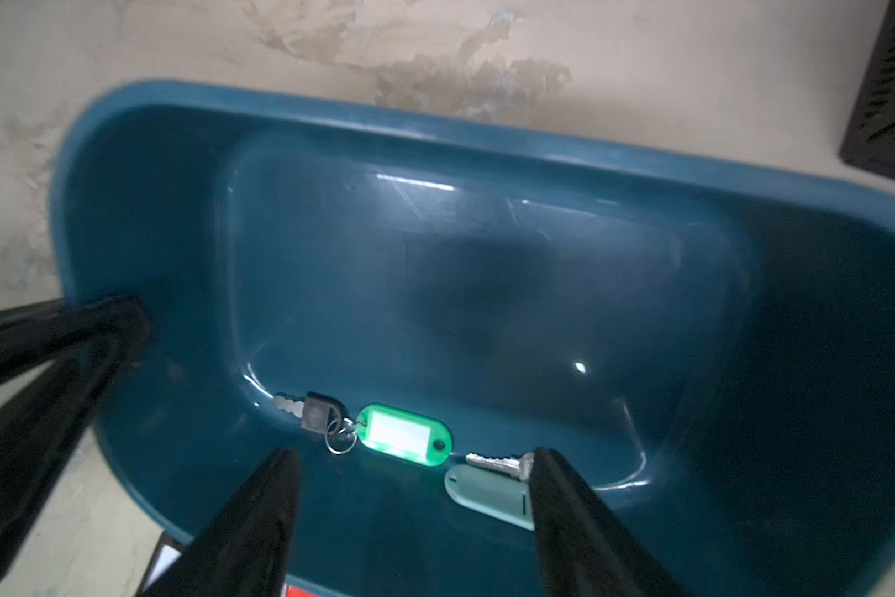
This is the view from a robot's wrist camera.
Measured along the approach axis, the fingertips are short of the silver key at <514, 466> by six centimetres.
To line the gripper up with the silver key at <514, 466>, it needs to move five centimetres right.
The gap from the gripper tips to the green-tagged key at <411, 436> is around nine centimetres.
